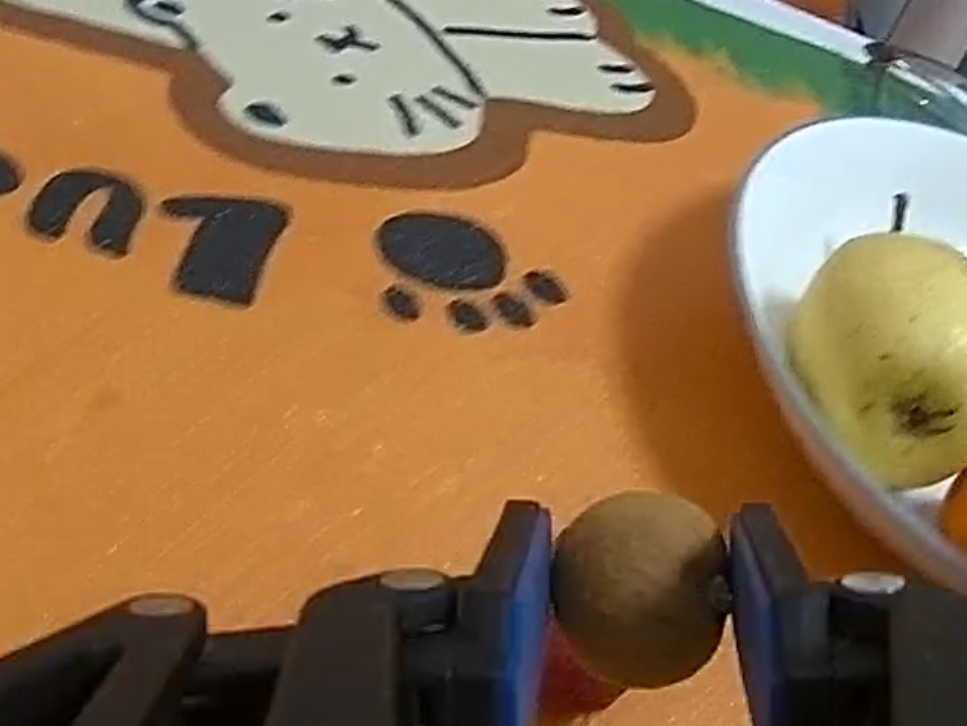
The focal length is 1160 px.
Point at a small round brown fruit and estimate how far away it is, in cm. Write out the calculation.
Location: (634, 563)
Edges: (638, 493), (638, 687)
Size in the image = 687 - 493 = 194 px
Real size ≈ 2.5 cm
Depth = focal length * real size / size in the image = 1160 * 2.5 / 194 = 14.9 cm
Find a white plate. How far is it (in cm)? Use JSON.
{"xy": [824, 183], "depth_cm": 35.4}
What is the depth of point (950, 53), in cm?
174.5
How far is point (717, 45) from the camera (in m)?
0.470
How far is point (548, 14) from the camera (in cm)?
43.9
